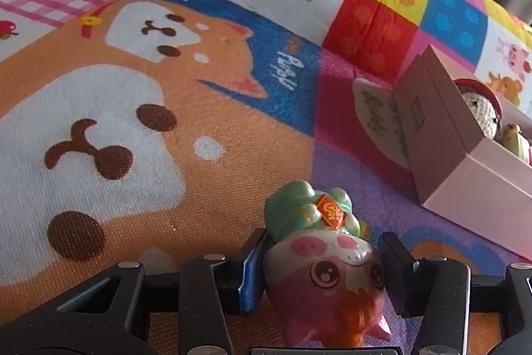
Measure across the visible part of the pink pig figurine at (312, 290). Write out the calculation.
Physical span: about 3.7 cm
Opposite edges: (268, 296), (383, 281)
Span in the image = sqrt((383 - 268)^2 + (296 - 281)^2) = 116 px
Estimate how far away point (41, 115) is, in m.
0.150
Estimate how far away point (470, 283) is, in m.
0.087
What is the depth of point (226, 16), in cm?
34.6
